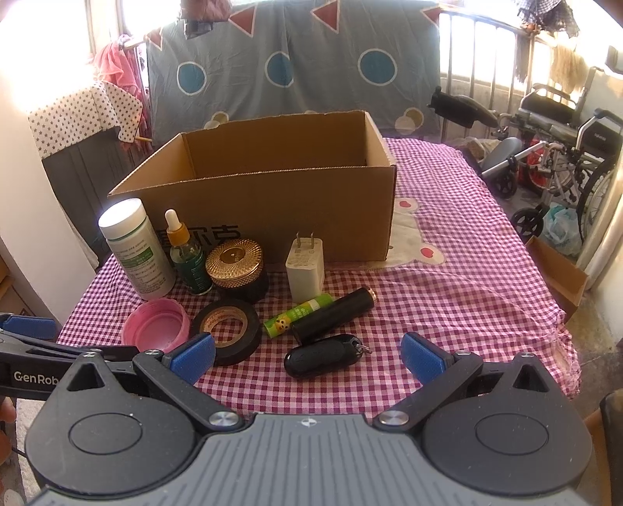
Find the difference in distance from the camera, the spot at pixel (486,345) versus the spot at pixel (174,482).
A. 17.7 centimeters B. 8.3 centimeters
A. 17.7 centimeters

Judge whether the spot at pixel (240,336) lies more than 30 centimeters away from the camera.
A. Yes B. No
B. No

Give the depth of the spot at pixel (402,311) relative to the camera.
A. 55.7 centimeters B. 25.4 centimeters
B. 25.4 centimeters

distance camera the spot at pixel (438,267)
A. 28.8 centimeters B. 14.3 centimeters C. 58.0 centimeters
A. 28.8 centimeters

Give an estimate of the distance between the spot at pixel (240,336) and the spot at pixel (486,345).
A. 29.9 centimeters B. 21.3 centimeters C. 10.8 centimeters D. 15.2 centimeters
B. 21.3 centimeters

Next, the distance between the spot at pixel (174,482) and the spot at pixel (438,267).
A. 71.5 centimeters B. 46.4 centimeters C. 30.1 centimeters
C. 30.1 centimeters

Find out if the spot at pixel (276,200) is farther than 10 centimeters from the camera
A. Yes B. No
A. Yes

